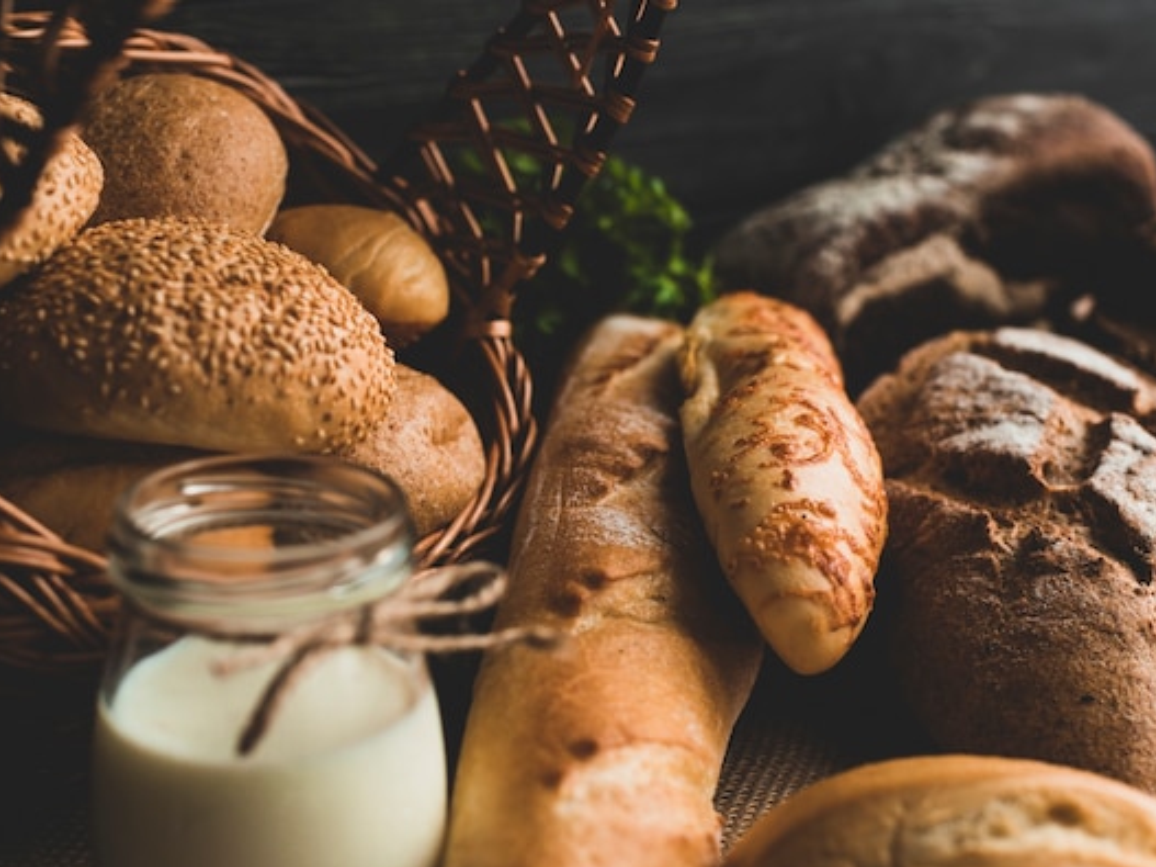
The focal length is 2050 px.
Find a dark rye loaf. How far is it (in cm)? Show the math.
Location: (953, 224)
Opposite edges: (729, 286), (1154, 159)
Size in pixels = sqrt((1154 - 729)^2 + (286 - 159)^2) = 444 px
Real size: about 20.2 cm
Depth = focal length * real size / size in pixels = 2050 * 20.2 / 444 = 93.3 cm
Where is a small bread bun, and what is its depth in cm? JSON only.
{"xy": [187, 343], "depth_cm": 55.4}
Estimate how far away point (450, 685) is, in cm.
63.2
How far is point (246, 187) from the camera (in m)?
0.648
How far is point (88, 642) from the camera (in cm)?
53.4
